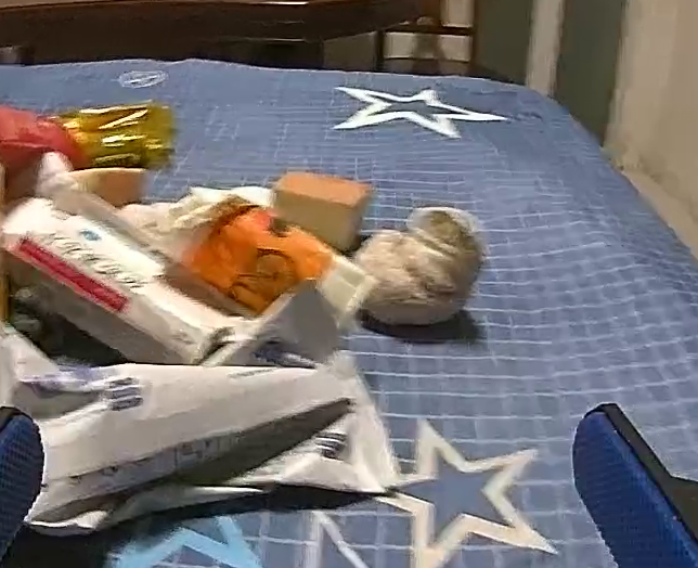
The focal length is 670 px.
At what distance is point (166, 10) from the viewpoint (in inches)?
41.01

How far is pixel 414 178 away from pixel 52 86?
17.30 inches

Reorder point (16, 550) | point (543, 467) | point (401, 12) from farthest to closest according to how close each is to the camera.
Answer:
point (401, 12), point (543, 467), point (16, 550)

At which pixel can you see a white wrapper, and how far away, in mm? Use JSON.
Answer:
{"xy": [202, 426], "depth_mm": 178}

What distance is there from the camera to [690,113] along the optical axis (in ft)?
6.83

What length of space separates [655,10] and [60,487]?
99.93 inches

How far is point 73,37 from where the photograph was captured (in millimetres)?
1061

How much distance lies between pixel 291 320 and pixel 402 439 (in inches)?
2.14

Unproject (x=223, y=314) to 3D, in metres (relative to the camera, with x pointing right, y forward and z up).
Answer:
(-0.045, 0.239, -0.012)

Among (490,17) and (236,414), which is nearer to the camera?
(236,414)

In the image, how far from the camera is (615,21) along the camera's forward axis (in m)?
2.21

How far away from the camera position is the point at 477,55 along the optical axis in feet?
7.51

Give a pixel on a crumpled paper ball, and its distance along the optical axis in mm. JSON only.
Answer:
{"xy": [424, 269], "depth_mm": 256}

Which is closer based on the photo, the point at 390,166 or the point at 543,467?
the point at 543,467

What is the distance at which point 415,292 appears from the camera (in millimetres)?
258

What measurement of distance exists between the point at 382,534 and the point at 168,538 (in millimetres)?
60

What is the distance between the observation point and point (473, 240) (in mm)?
259

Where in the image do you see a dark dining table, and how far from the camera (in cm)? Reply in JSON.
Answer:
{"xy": [191, 3], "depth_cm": 104.6}

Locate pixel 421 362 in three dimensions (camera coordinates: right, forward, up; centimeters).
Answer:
(2.8, 25.4, -3.0)

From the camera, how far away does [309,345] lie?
209mm
